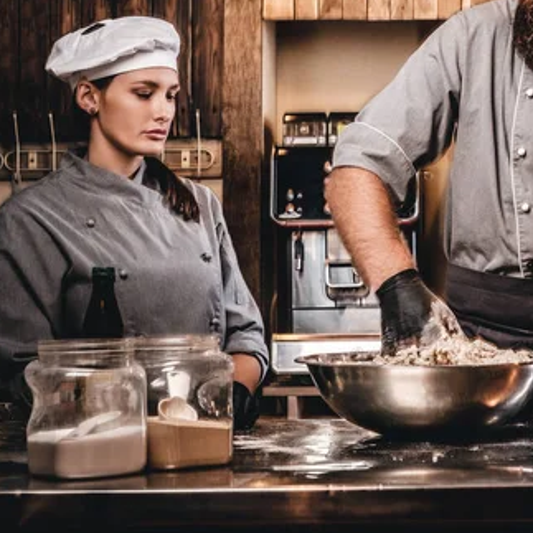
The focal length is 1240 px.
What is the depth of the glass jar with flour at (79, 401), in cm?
151.1
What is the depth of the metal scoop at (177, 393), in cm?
159.7
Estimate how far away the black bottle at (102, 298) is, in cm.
228.9
